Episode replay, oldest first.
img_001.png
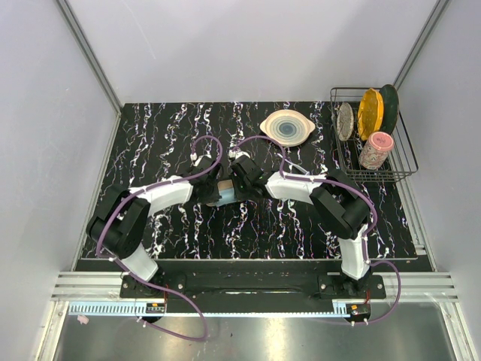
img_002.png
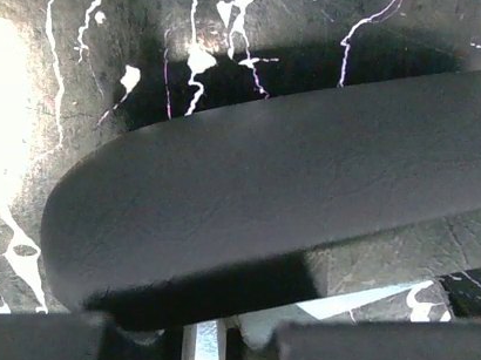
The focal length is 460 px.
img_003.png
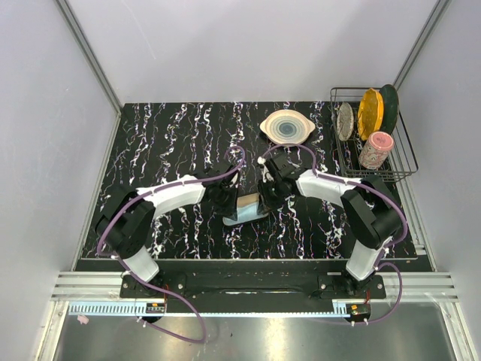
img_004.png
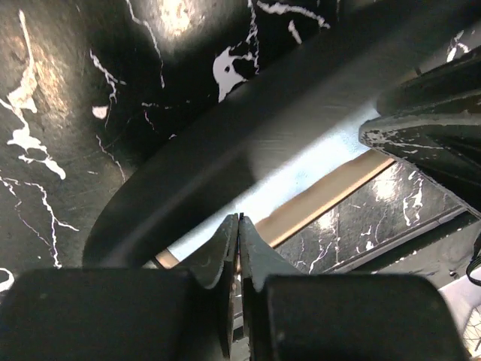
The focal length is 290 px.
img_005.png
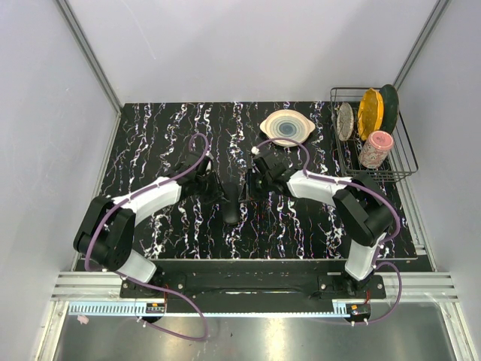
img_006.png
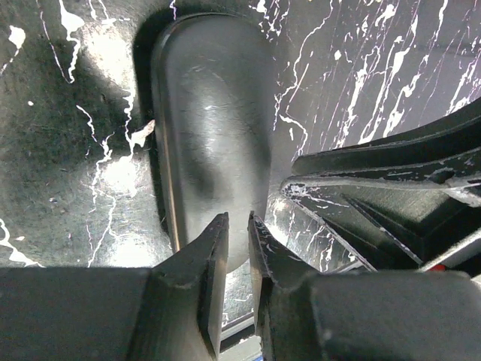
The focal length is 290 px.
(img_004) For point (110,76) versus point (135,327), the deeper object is point (110,76).
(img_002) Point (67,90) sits 0.129m from the camera.
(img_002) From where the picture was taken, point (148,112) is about 0.137m away.
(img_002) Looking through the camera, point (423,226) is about 0.075m away.
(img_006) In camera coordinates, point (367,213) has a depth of 0.139m.
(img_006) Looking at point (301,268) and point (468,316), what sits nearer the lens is point (468,316).
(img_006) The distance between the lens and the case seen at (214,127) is 0.156m.
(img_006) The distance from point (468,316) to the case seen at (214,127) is 0.138m.
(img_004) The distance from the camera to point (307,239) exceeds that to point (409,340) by 0.192m.
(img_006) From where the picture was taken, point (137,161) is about 0.165m away.
